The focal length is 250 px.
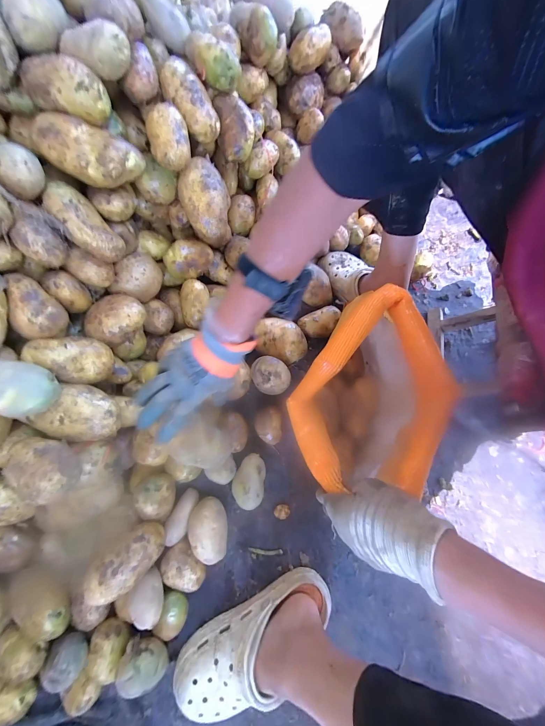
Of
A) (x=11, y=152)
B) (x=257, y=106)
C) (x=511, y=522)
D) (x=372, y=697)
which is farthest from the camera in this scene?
(x=257, y=106)

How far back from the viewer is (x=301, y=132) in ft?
1.877

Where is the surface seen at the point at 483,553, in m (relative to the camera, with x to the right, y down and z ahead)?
(0.160, 0.144, 0.190)

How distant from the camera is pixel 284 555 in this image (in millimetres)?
456

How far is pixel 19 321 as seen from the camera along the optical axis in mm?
337

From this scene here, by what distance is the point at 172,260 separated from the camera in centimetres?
48.1

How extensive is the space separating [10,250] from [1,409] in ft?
0.679

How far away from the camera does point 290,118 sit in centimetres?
59.7

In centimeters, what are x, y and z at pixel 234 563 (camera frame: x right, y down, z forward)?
(-6.9, 36.3, 45.4)

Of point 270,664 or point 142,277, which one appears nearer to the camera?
point 270,664

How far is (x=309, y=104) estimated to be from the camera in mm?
583

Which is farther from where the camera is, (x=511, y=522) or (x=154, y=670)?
(x=511, y=522)

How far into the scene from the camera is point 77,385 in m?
0.366

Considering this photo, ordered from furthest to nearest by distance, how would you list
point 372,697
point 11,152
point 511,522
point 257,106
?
1. point 257,106
2. point 511,522
3. point 11,152
4. point 372,697

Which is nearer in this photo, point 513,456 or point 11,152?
point 11,152

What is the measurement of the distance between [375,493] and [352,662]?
24.7 centimetres

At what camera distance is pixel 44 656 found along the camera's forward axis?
356 mm

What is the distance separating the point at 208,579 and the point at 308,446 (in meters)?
0.341

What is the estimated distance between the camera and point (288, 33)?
1.678 ft

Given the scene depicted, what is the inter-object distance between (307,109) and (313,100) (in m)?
0.059

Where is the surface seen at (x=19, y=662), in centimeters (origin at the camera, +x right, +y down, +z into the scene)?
(-34.1, 40.4, 33.9)

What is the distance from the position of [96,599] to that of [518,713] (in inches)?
25.34

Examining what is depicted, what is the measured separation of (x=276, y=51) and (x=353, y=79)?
0.814 feet
